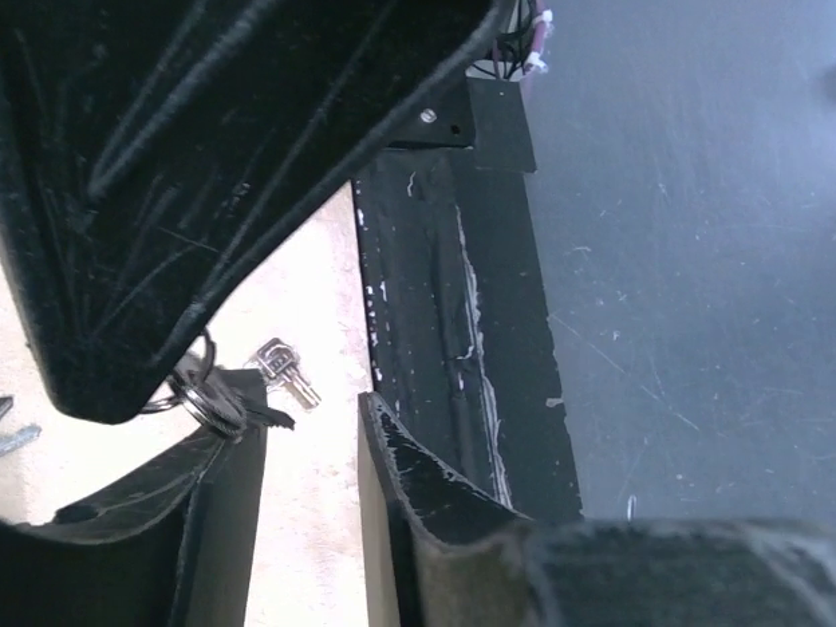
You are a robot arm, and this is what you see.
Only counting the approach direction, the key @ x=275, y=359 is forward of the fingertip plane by 0.10m.
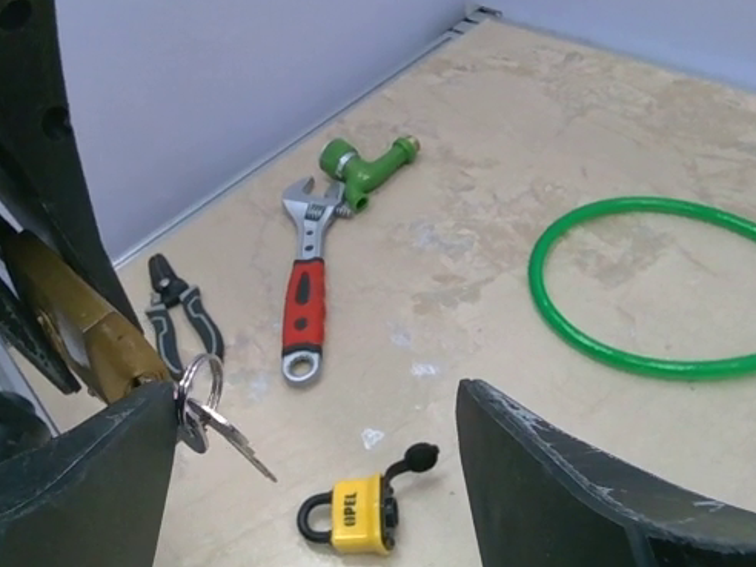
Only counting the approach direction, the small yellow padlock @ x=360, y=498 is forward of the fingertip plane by 0.12m.
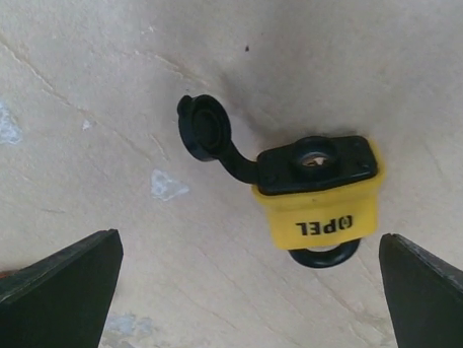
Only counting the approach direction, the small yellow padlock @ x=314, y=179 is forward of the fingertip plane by 0.02m.
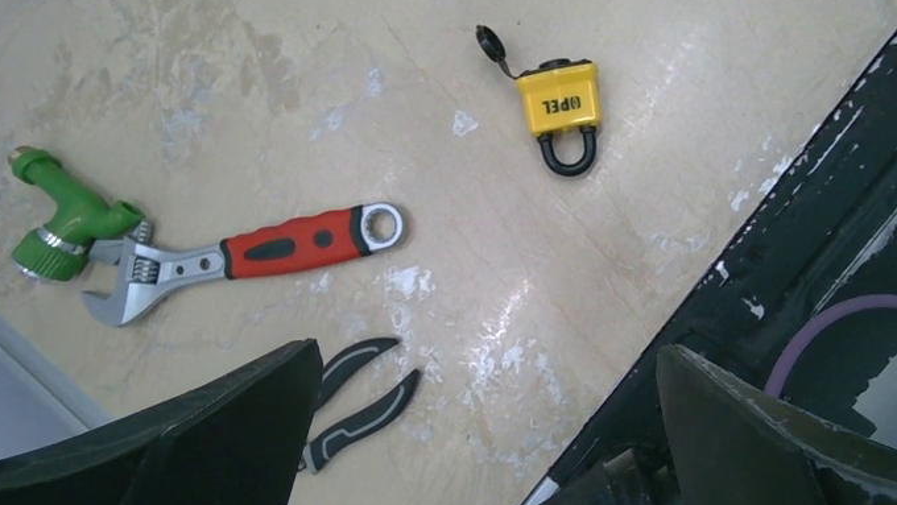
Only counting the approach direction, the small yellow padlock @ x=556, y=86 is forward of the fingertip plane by 0.22m.
